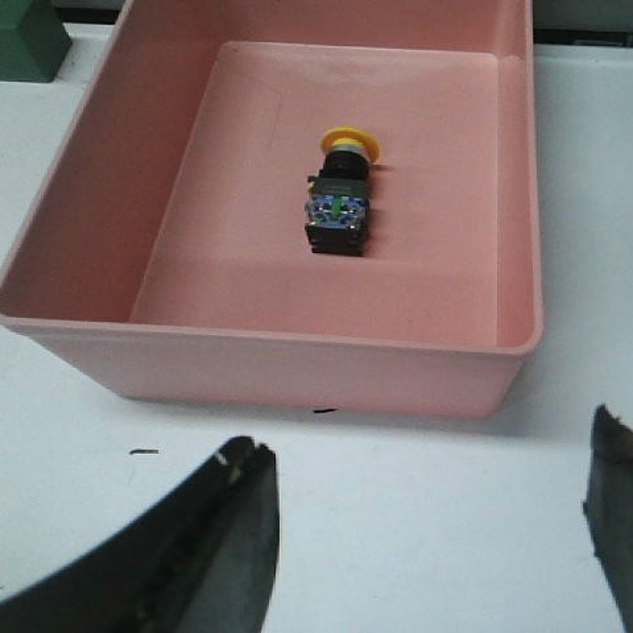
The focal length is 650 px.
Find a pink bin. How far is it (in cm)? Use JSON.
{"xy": [162, 269], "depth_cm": 39.9}
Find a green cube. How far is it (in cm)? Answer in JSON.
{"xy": [33, 42], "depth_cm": 46.6}
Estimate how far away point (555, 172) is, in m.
0.446
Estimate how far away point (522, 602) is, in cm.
30.9
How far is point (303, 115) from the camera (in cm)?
46.8
